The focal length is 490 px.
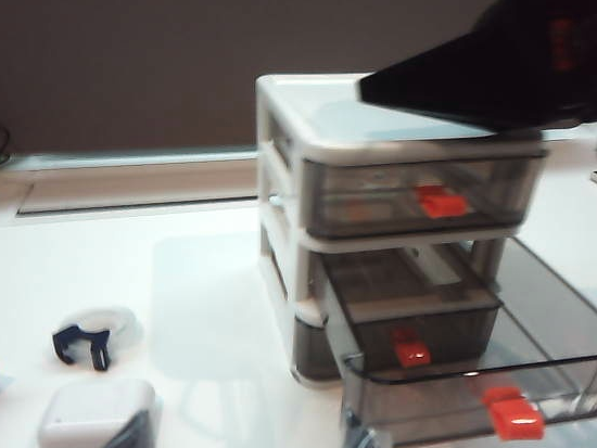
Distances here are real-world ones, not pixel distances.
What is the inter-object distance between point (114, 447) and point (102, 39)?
0.571m

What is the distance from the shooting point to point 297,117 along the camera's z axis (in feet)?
0.961

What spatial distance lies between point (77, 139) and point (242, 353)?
1.327 ft

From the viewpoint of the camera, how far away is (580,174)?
2.265ft

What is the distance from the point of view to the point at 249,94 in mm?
626

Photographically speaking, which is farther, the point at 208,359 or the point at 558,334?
the point at 208,359

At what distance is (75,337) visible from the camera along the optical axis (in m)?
0.326

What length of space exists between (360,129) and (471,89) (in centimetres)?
6.7

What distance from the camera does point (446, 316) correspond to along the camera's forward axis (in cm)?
30.9

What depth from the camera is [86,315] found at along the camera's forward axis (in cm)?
35.4

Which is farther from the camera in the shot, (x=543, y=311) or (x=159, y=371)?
(x=159, y=371)

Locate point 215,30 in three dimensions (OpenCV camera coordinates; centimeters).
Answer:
(-9.7, -22.6, 58.1)

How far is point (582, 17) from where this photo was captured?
7.84 inches

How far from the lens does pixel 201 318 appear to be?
1.233 ft

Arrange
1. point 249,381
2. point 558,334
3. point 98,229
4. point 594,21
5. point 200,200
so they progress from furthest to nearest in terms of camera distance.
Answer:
point 200,200 > point 98,229 > point 249,381 > point 558,334 > point 594,21

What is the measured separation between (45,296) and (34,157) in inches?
11.25

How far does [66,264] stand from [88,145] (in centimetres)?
22.4

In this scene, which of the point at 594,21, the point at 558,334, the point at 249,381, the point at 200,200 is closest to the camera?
the point at 594,21

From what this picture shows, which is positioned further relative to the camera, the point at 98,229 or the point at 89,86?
the point at 89,86

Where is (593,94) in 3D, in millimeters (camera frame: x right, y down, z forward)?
(121, -53, 205)

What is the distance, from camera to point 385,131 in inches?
10.78

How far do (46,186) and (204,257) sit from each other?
0.273 m

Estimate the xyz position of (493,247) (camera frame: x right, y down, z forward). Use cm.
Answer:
(11.5, 1.4, 29.1)
